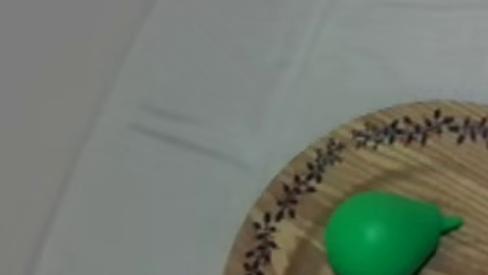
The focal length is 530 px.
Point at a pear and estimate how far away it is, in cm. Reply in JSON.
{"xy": [386, 227], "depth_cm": 35.0}
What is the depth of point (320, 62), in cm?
48.1
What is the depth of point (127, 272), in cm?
49.8
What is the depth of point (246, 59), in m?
0.519
